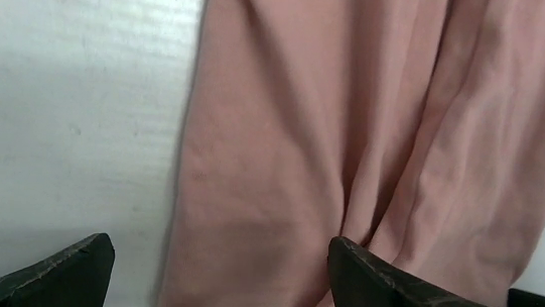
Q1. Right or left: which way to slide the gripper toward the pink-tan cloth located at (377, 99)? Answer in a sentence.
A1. Horizontally, the pink-tan cloth located at (377, 99) is offset from the gripper to the right.

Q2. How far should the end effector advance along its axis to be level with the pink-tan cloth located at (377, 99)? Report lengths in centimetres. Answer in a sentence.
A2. In the pointing direction, the distance still to close between the jaws and the pink-tan cloth located at (377, 99) is 5.2 centimetres.

